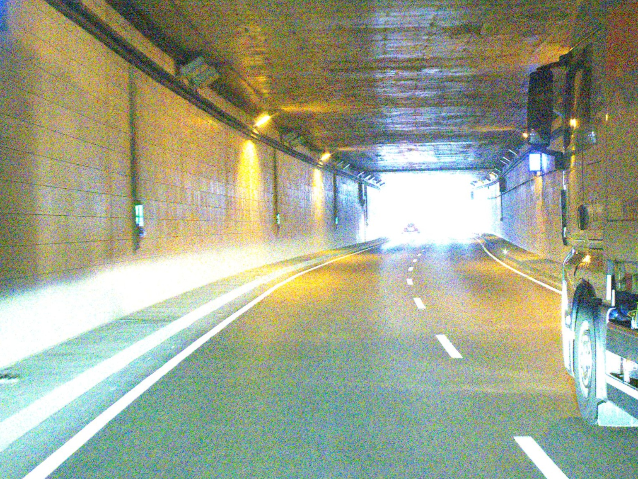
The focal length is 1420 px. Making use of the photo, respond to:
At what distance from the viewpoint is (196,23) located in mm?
21957

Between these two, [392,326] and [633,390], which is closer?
[633,390]

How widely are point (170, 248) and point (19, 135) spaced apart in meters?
10.0

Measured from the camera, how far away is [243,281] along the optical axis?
3024 cm

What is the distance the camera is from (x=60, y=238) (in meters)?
14.8

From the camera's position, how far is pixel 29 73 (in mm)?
13576

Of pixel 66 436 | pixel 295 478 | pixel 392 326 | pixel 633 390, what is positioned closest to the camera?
pixel 295 478

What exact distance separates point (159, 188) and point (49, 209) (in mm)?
7731

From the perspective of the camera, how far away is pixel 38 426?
10.1 metres

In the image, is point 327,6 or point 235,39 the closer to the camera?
point 327,6

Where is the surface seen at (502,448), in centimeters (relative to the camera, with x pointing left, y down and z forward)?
(-122, 138, 941)

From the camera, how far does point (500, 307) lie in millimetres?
24661

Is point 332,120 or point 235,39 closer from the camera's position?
point 235,39

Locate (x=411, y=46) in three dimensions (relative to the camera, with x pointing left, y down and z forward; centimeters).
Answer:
(-167, -347, 2561)

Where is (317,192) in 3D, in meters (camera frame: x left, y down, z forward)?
(0.04, -1.86, 56.66)

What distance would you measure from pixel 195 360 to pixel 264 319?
6.14m

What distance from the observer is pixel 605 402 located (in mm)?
10055

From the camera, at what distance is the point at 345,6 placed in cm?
2074

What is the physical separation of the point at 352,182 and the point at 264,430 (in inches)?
2523

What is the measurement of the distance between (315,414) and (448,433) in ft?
4.31

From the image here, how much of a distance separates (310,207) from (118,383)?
40.7 metres

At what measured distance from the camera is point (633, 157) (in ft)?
29.2

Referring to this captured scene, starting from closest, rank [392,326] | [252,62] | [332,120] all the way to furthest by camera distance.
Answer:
[392,326] → [252,62] → [332,120]
